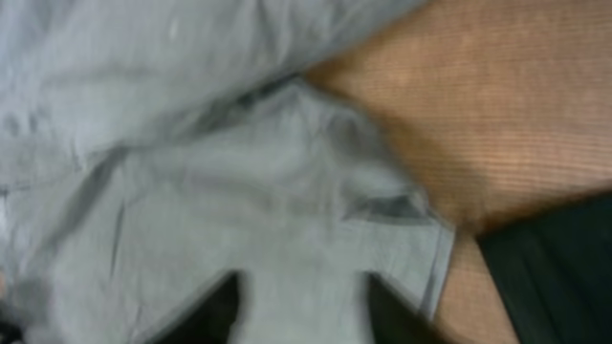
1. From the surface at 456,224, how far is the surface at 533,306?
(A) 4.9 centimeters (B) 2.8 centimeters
A
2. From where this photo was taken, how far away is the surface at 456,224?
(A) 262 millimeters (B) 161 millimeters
B
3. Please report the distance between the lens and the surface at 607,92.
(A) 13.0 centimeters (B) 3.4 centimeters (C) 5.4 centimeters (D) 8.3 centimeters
A
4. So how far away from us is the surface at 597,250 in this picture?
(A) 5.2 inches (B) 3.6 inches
A
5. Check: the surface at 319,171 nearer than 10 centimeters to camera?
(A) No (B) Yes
A
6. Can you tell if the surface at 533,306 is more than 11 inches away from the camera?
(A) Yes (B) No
B
